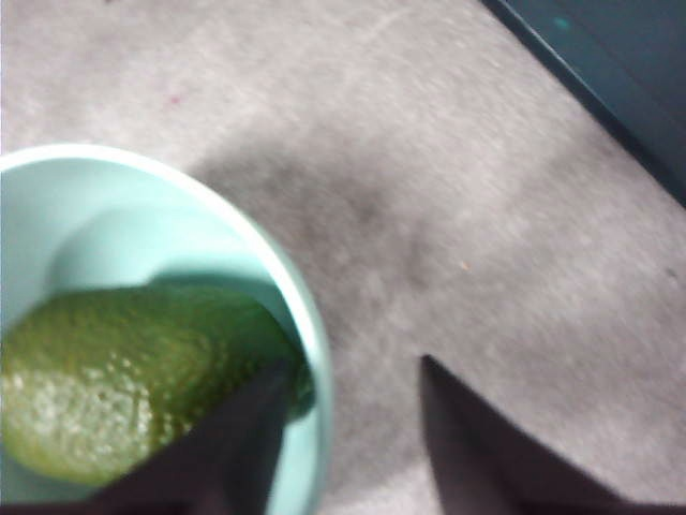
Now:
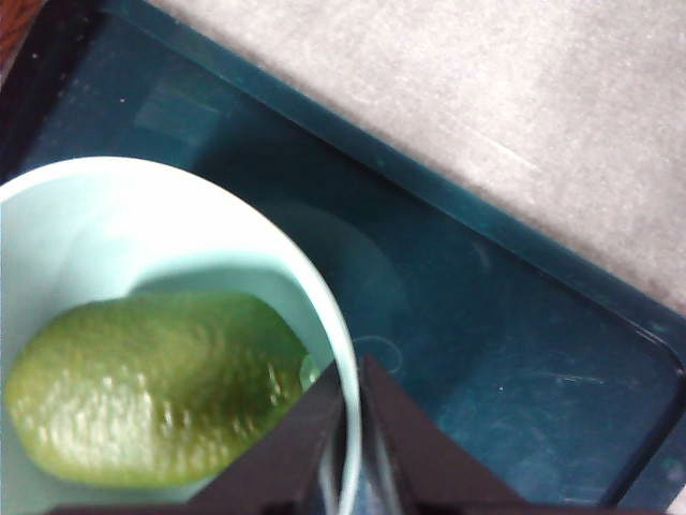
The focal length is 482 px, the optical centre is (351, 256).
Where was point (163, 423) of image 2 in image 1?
moved
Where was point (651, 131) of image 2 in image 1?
out of view
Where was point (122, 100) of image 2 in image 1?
out of view
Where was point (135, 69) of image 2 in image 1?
out of view
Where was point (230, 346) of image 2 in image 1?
moved
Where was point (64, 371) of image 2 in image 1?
moved
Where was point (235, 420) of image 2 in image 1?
out of view
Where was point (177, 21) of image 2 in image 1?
out of view
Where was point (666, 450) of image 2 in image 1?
out of view
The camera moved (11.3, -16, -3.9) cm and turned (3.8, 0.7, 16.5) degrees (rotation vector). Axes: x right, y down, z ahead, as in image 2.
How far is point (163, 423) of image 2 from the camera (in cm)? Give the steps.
Same point in image 1: it moved, so can't triangulate
Depth ~ 11.8 cm
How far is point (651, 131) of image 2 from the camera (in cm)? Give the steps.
Same point in image 1: out of view, so can't triangulate
Depth ~ 15.0 cm
